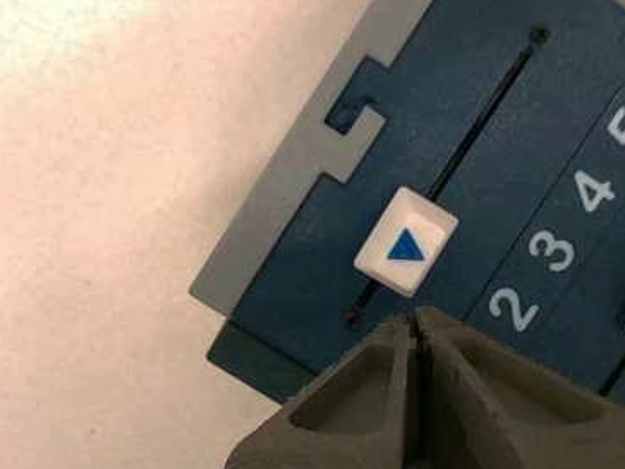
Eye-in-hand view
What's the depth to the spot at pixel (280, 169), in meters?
0.155 m.
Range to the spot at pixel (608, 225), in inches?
6.1 in.
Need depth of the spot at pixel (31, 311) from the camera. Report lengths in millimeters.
253 mm.
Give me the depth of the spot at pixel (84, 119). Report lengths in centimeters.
24.3 cm.
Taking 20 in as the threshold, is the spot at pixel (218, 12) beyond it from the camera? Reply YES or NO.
NO.
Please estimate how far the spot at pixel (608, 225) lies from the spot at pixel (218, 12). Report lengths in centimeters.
14.1 cm.
